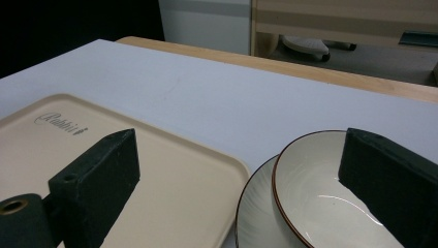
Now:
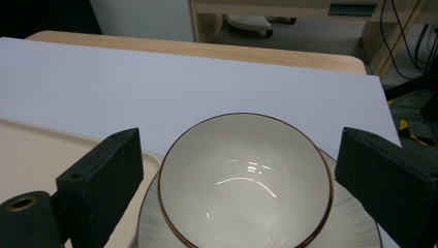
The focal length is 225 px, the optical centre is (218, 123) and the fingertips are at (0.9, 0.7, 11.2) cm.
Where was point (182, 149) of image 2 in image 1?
[290, 156]
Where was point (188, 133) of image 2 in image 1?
[297, 142]
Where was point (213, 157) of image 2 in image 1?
[310, 170]
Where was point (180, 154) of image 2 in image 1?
[287, 161]
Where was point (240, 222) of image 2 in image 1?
[336, 243]
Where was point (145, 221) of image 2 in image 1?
[241, 223]
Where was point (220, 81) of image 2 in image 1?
[298, 98]
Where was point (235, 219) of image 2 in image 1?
[330, 239]
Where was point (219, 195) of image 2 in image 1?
[312, 211]
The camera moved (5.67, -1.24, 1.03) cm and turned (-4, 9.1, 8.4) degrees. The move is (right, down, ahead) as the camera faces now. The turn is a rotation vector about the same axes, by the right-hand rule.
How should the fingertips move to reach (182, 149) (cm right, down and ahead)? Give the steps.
In image 1: (290, 156)
Lens distortion: small
With the camera's turn undone = (290, 156) rotated by (4, -9.1, -8.4) degrees = (255, 131)
Disparity in x = 255 - 182 = 73 px
Pixels from centre = 255 - 218 = 37 px
Depth = (focal length * move right - pixels from centre * move ahead) / disparity = (225 * 5.67 - 37 * 1.03) / 73 = (1275.75 - 38.11) / 73 = 1237.64 / 73 = 17.0 cm
Right of the camera = (x - centre x) * depth / focal length = (182 - 218) * 17.0 / 225 = -2.7 cm
Down from the camera = (y - centre y) * depth / focal length = (149 - 123) * 17.0 / 225 = 2.0 cm
From the fingertips = (right, down, depth) - fingertips = (-2.7, 2.0, 17.0) - (0.9, 0.7, 11.2) = (-3.6, 1.3, 5.8) cm
If I closed now, would that point be between the fingertips? no
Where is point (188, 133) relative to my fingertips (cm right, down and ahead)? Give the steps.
In image 1: (297, 142)
Lens distortion: small
With the camera's turn undone = (297, 142) rotated by (4, -9.1, -8.4) degrees = (259, 117)
Disparity in x = 259 - 188 = 71 px
Pixels from centre = 259 - 218 = 41 px
Depth = (focal length * move right - pixels from centre * move ahead) / disparity = (225 * 5.67 - 41 * 1.03) / 71 = (1275.75 - 42.23) / 71 = 1233.52 / 71 = 17.4 cm
Right of the camera = (x - centre x) * depth / focal length = (188 - 218) * 17.4 / 225 = -2.3 cm
Down from the camera = (y - centre y) * depth / focal length = (133 - 123) * 17.4 / 225 = 0.8 cm
From the fingertips = (right, down, depth) - fingertips = (-2.3, 0.8, 17.4) - (0.9, 0.7, 11.2) = (-3.2, 0.1, 6.2) cm
If I closed now, would that point be between the fingertips? no
